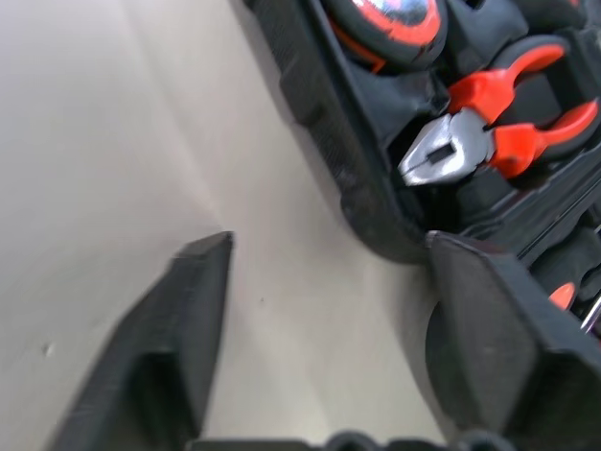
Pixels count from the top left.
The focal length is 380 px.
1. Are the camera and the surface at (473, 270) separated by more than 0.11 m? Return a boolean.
false
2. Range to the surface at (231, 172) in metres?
roughly 0.113 m
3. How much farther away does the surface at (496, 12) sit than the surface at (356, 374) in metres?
roughly 0.026 m
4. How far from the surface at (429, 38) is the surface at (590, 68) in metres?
roughly 0.088 m
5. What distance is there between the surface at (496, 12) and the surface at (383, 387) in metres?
roughly 0.147 m
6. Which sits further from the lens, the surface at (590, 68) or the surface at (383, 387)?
the surface at (590, 68)
